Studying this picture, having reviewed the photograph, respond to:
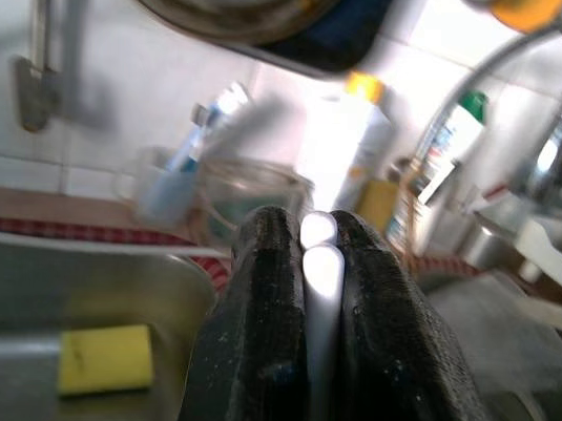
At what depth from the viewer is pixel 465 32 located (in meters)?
0.547

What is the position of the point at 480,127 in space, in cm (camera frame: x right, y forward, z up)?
(26.3, 55.3, 11.0)

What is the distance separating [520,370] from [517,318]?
2.52 inches

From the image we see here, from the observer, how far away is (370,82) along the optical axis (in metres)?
0.464

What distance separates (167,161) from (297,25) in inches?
7.74

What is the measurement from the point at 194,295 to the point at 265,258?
1.325 feet

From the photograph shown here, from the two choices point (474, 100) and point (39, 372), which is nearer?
point (39, 372)

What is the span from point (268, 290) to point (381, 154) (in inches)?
22.24

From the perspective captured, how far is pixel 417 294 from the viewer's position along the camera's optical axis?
68 mm

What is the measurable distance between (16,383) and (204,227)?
0.249 meters

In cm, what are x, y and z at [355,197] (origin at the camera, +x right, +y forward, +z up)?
(9.3, 52.7, 1.6)

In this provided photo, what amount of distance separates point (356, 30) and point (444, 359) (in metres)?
0.451

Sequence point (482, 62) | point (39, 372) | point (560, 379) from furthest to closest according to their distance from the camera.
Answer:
point (482, 62) → point (560, 379) → point (39, 372)

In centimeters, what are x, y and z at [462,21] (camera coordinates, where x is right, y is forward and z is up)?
(23.6, 53.9, 24.6)

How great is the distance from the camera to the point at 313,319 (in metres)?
0.073

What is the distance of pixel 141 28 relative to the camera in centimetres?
42.3

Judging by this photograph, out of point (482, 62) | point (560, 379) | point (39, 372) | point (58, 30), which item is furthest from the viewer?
point (482, 62)

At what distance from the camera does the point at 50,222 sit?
1.420ft

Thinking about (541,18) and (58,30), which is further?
(541,18)

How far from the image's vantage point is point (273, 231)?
0.274 feet

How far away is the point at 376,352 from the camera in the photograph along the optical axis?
59mm

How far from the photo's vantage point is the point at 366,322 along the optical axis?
63 mm

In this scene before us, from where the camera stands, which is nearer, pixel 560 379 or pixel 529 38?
pixel 529 38
